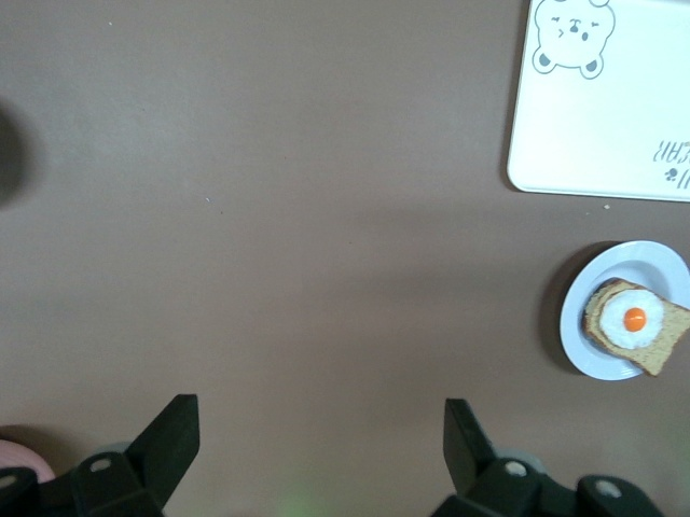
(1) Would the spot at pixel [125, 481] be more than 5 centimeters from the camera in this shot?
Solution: yep
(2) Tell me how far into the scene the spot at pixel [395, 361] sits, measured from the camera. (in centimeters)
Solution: 61.0 centimeters
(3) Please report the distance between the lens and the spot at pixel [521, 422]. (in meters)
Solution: 0.671 meters
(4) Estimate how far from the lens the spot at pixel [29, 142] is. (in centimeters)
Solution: 47.5 centimeters
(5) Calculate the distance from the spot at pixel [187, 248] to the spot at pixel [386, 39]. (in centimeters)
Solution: 36.0 centimeters
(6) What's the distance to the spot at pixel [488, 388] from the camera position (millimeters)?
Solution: 647 millimeters
